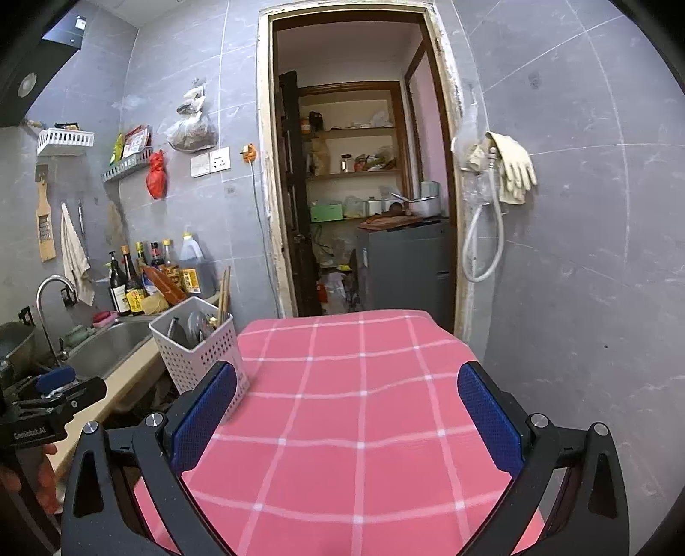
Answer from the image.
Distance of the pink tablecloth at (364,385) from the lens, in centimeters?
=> 40.7 cm
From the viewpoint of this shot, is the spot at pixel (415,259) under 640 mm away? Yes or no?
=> No
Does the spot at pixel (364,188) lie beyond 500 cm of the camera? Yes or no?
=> No
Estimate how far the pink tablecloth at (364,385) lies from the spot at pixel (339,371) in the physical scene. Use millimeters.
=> 62 mm
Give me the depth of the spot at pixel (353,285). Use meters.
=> 1.976 m
